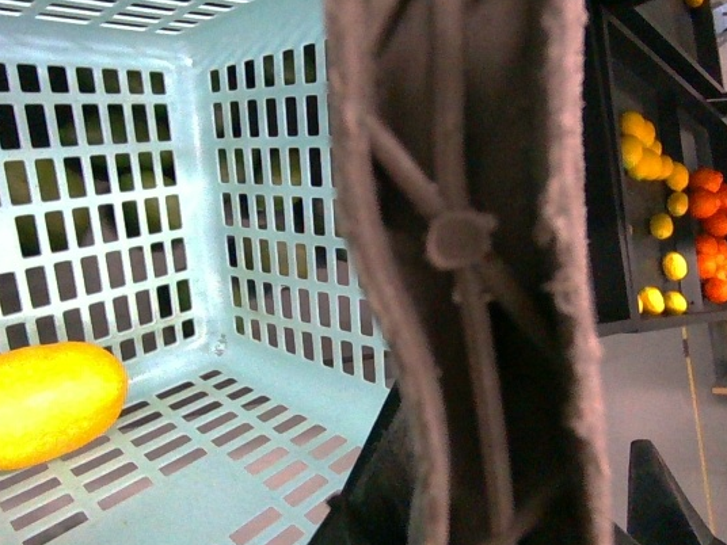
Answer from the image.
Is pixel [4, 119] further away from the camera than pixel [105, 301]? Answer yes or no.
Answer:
No
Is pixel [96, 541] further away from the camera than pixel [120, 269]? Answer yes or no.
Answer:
No
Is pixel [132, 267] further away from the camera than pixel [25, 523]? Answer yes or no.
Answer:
Yes
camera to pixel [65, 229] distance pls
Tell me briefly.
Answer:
It's roughly 29.1 cm from the lens.
